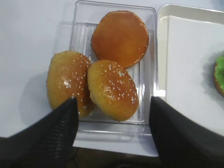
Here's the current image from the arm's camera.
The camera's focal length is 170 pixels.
Between the bun tray located at 142,105 and the spot at pixel 178,121, the object deeper in the scene is the bun tray located at 142,105.
The spot at pixel 157,132 appears at a camera distance of 10.4 cm.
The spot at pixel 165,137 lies at roughly 9.2 cm from the camera.
